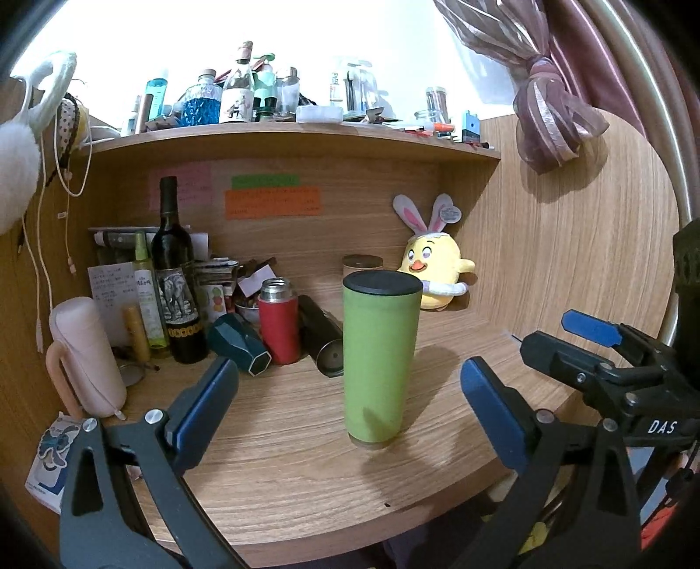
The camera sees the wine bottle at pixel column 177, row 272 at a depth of 0.333 m.
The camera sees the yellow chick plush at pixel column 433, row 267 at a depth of 0.556 m.
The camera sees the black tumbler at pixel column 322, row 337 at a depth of 0.376 m.
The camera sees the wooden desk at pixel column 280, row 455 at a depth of 0.232 m.
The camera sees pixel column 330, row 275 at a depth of 0.635 m.
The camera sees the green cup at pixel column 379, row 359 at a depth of 0.208 m.
